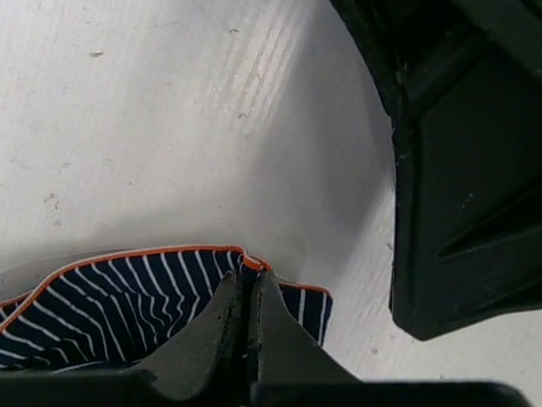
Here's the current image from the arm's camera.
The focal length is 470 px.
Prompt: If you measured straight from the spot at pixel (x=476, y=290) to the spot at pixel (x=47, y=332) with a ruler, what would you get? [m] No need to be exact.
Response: roughly 0.16 m

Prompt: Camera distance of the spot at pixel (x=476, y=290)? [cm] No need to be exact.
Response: roughly 12 cm

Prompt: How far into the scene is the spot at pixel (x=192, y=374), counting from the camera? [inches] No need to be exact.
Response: roughly 3 in

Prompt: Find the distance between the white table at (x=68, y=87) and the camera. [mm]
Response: roughly 183 mm

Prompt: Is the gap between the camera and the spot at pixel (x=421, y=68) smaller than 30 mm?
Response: no

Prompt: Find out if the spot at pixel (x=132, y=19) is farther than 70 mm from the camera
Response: yes

